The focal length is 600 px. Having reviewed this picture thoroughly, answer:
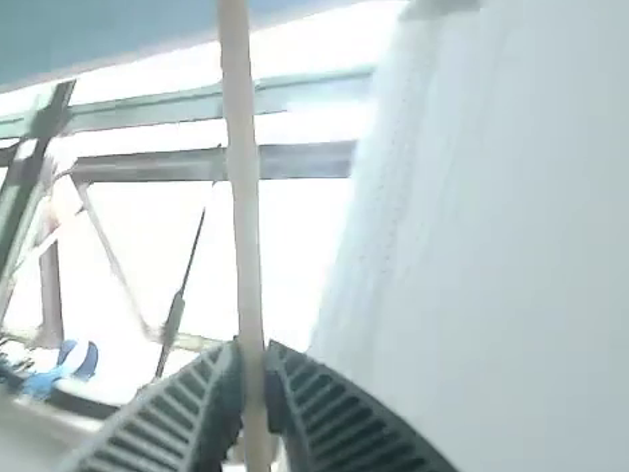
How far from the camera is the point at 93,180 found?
138.9 centimetres

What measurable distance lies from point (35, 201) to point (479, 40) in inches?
45.59

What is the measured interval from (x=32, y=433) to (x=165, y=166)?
58.7 centimetres

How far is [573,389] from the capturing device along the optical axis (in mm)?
524

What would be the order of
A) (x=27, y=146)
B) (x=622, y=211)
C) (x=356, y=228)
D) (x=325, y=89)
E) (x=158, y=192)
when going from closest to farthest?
(x=622, y=211) → (x=356, y=228) → (x=325, y=89) → (x=158, y=192) → (x=27, y=146)

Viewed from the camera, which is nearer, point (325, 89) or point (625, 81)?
point (625, 81)

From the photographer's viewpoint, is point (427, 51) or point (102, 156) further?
point (102, 156)

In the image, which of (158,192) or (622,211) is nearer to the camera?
(622,211)

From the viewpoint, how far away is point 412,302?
0.627m

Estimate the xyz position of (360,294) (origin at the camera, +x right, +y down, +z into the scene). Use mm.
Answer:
(50, 64, 662)

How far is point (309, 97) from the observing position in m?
1.030

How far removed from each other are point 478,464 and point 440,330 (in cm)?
12.8

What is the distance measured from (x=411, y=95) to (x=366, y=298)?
251 millimetres

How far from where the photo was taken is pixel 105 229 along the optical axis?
1.309 meters

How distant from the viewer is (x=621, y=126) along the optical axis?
585 mm

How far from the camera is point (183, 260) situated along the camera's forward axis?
1.147 m

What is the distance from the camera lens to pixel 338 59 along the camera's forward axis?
1020 mm

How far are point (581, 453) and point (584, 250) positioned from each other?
0.591ft

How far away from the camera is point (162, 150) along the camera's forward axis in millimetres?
1292

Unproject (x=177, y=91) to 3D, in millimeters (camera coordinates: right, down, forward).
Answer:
(-301, -316, 1333)

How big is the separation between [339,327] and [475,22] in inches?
15.32

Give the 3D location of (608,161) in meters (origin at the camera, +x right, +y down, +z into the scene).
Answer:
(0.278, -0.070, 0.580)

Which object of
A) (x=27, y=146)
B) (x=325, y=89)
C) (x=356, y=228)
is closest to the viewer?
(x=356, y=228)
